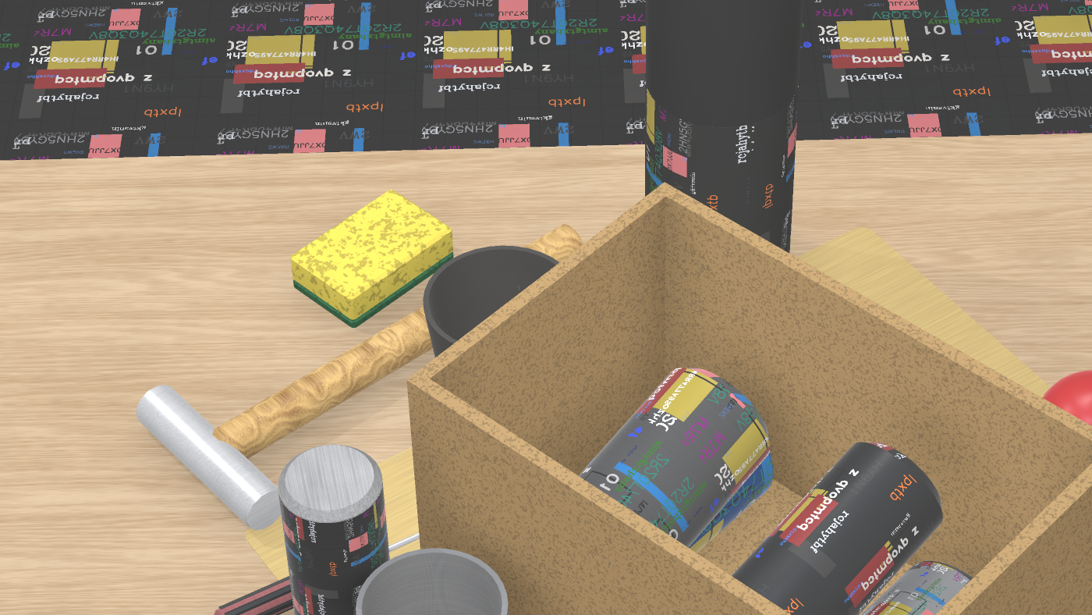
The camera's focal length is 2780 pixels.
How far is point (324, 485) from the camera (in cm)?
140.2
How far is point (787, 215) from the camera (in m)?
1.643
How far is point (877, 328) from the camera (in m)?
1.434
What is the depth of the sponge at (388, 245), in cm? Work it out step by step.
Actual size ≈ 9.1 cm
Edges: (312, 299), (432, 215)
Size in pixels = √((432 − 312)² + (299 − 215)²) = 146 px
Depth = focal length × actual size ÷ size in pixels = 2780 × 9.1 ÷ 146 = 173.3 cm
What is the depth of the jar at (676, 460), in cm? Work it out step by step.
Actual size ≈ 8.6 cm
Edges: (633, 511), (738, 390)
Size in pixels = √((738 − 633)² + (511 − 390)²) = 160 px
Depth = focal length × actual size ÷ size in pixels = 2780 × 8.6 ÷ 160 = 149.4 cm
